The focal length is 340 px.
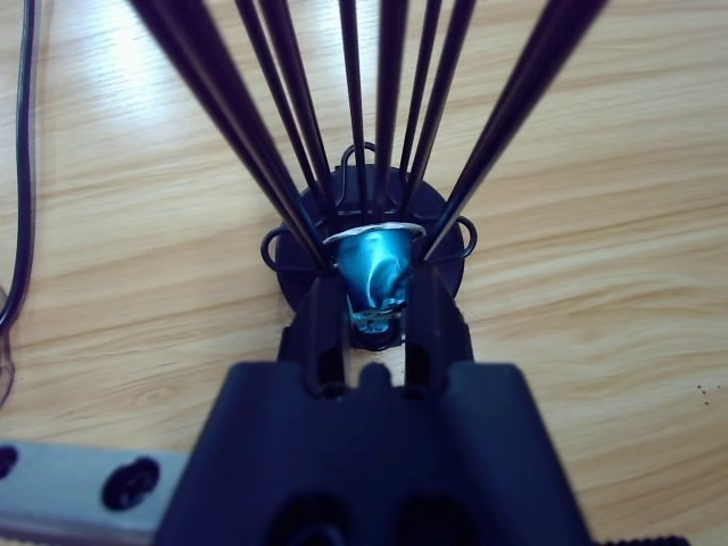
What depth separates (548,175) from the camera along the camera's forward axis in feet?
0.70

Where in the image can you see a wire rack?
(428, 203)

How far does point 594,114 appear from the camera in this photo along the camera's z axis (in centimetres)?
21.9

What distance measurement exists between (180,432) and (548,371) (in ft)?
0.69

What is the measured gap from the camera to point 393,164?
0.21m

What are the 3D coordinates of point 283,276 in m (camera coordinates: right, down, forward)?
(-0.051, -0.007, 0.193)

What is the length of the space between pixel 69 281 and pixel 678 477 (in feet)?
1.22

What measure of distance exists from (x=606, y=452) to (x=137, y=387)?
26.8cm

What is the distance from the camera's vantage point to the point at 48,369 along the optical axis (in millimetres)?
191

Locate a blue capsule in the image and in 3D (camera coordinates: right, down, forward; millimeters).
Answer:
[375, 267], at (1, -7, 115)

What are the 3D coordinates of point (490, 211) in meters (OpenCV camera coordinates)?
(0.073, -0.048, 0.209)

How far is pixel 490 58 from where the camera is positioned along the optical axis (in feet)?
0.74

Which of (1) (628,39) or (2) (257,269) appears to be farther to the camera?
(1) (628,39)

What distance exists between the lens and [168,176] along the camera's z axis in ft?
0.69

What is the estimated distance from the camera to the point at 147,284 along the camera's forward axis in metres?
0.20

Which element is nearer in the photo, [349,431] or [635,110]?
[349,431]

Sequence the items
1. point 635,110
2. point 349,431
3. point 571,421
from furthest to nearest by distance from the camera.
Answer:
1. point 635,110
2. point 571,421
3. point 349,431

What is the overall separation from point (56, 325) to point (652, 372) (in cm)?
35.0

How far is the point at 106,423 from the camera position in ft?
0.61
